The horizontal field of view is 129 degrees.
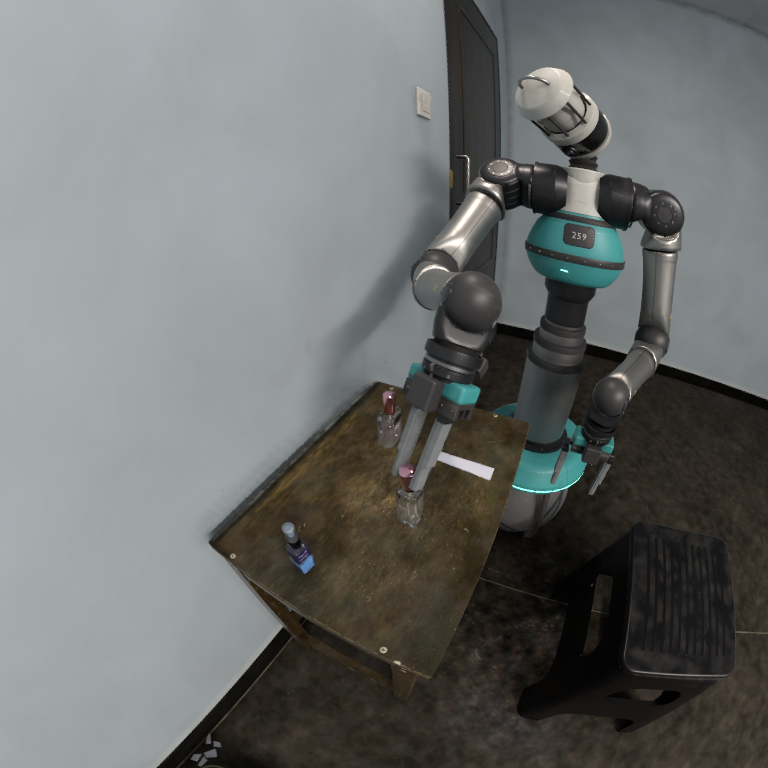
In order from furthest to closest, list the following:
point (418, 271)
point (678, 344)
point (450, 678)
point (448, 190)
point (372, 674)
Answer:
point (678, 344)
point (448, 190)
point (450, 678)
point (372, 674)
point (418, 271)

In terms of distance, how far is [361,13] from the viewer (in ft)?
1.327

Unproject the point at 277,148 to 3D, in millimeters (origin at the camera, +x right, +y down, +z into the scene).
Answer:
(-159, -352, 409)

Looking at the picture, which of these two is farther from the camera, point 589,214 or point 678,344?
point 678,344

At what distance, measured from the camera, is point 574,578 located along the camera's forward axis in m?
0.754

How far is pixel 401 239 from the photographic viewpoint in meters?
0.822

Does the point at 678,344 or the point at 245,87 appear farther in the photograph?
the point at 678,344

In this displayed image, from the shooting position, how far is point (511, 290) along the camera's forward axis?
7.325 feet

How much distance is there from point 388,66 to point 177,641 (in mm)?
1274

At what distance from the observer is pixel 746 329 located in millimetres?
1366

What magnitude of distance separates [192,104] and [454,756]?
134.3cm

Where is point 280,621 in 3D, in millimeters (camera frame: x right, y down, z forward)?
(-229, 525, 603)

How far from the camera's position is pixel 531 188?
0.576 m

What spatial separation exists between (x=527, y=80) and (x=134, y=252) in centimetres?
69.8

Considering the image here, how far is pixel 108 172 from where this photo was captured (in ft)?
0.729

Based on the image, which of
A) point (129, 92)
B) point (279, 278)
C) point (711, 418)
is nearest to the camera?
point (129, 92)

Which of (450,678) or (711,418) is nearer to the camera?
(450,678)

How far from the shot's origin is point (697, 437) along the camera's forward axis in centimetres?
133.9

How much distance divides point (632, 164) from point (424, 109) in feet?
5.429

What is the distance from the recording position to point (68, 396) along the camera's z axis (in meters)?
0.252

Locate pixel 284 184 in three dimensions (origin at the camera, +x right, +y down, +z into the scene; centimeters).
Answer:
(-15.3, -30.7, 44.8)

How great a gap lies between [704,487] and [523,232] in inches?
73.17

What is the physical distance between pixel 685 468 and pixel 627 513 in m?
0.537
